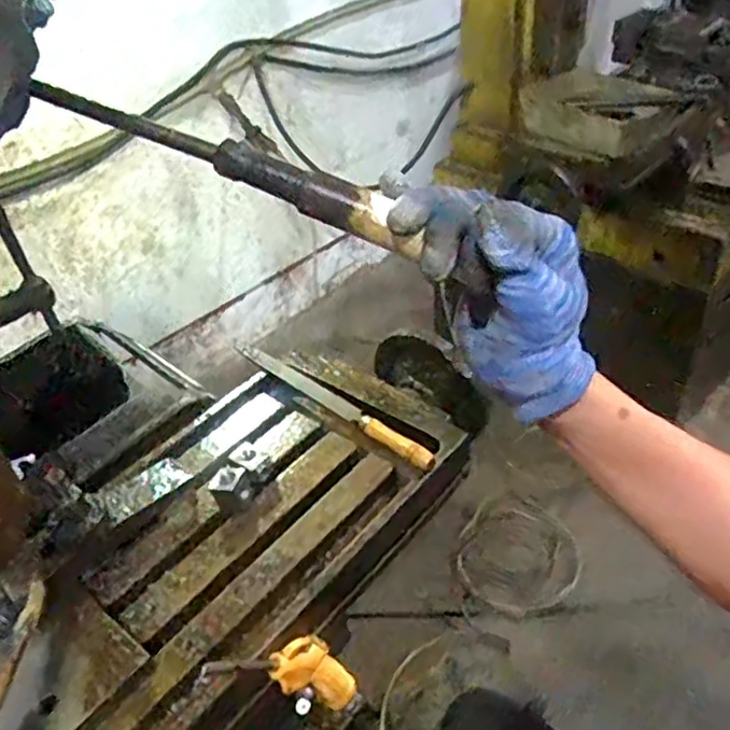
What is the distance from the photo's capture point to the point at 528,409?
359mm

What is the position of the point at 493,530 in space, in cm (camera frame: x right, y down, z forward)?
(28.9, 37.1, 153.6)

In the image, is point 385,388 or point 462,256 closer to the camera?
point 462,256

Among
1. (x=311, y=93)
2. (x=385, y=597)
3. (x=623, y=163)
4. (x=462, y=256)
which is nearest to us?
(x=462, y=256)

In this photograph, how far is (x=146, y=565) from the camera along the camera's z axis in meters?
0.570

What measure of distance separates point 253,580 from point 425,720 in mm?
748

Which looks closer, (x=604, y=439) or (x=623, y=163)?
(x=604, y=439)

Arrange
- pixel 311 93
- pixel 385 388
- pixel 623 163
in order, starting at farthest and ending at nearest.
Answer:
1. pixel 311 93
2. pixel 623 163
3. pixel 385 388

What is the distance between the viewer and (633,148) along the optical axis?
116.8 cm

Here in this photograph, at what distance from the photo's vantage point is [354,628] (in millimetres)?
1401

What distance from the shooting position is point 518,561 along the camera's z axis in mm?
1508

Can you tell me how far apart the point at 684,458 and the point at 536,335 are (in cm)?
11.4

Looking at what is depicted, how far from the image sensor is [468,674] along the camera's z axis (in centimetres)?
121.6

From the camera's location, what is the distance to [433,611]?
1.456 metres

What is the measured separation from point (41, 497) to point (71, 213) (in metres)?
1.287

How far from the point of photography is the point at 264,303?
7.584 feet

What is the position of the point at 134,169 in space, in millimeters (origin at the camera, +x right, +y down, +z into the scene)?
(-566, -479, 1677)

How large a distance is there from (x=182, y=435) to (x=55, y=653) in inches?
9.63

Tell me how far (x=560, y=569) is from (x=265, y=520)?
3.507 ft

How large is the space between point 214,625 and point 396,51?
1.989m

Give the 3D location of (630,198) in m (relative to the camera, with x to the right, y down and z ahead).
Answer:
(0.485, -0.304, 1.251)

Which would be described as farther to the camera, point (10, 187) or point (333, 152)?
point (333, 152)

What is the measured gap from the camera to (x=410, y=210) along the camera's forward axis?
0.330m
